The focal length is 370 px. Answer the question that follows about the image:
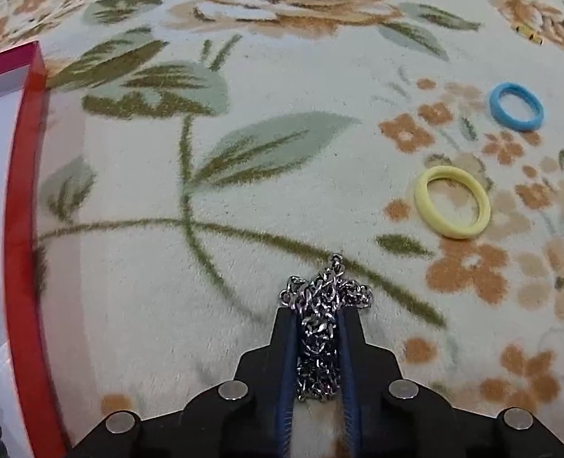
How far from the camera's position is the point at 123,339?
12.0 centimetres

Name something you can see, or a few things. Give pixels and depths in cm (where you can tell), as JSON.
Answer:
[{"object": "bunched silver chain", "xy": [324, 313]}, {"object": "yellow hair tie", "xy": [452, 202]}, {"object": "red-rimmed white tray", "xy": [31, 150], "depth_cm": 14.8}, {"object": "blue hair tie", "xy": [515, 107]}]

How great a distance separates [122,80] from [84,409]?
170mm

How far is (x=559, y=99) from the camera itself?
0.666ft

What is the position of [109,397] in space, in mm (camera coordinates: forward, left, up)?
(109, 60, -57)

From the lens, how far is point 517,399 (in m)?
0.105

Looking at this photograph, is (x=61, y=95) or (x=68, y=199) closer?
(x=68, y=199)

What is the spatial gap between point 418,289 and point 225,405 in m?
0.090

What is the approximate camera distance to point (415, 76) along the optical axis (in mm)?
196

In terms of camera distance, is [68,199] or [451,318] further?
[68,199]

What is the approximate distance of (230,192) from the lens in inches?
6.05

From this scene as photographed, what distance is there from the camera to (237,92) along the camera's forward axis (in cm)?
18.2

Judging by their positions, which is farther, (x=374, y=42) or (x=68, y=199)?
(x=374, y=42)

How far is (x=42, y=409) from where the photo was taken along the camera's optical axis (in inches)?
3.65

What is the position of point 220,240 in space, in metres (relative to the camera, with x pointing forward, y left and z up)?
(0.142, 0.024, -0.005)

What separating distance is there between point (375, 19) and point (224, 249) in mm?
193

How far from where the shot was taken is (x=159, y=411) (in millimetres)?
108

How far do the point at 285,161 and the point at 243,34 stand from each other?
0.102 meters
